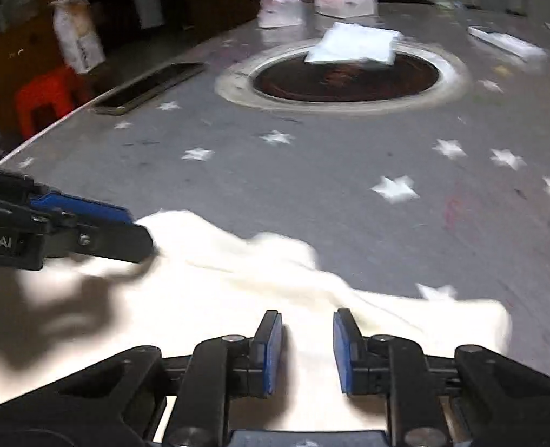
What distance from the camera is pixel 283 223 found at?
24.7cm

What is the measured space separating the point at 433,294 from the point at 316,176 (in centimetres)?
13.0

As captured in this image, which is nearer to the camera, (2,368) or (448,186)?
(2,368)

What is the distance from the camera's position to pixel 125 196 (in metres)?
0.301

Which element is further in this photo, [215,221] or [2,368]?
[215,221]

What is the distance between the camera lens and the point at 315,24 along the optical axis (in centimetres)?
73.5

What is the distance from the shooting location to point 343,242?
0.226 m

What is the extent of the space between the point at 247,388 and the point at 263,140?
0.272 meters

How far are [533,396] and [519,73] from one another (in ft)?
1.666

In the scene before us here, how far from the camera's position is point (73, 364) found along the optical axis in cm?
16.2

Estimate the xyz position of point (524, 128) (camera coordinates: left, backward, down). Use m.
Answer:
(-0.224, -0.307, -0.087)

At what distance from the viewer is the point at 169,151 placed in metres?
0.351

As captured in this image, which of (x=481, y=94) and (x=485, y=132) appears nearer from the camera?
(x=485, y=132)

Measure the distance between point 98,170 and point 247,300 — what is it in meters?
0.245

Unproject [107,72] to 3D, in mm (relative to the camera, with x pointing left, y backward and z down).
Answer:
(1016, -2146, -893)

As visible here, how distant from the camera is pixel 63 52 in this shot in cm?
192.2

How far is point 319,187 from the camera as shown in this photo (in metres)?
0.272

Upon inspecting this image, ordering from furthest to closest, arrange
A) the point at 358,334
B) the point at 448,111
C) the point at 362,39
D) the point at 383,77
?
1. the point at 362,39
2. the point at 383,77
3. the point at 448,111
4. the point at 358,334

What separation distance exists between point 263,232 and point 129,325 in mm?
98

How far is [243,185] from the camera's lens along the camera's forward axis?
0.287 metres

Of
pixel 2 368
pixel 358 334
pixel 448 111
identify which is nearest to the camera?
pixel 358 334

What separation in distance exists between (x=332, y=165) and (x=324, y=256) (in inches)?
3.84

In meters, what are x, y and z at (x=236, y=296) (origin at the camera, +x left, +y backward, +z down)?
(0.017, -0.176, 0.032)
